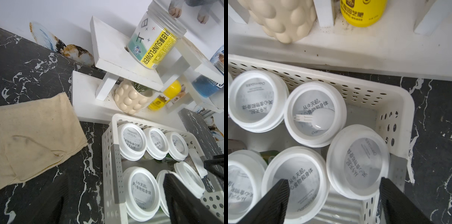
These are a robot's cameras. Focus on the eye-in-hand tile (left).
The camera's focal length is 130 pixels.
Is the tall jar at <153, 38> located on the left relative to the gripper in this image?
no
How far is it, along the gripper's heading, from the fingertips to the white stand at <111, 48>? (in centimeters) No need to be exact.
Close to 19 centimeters.
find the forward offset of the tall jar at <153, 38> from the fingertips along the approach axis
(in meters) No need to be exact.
I'd say 0.20 meters.
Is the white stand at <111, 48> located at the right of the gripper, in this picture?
no
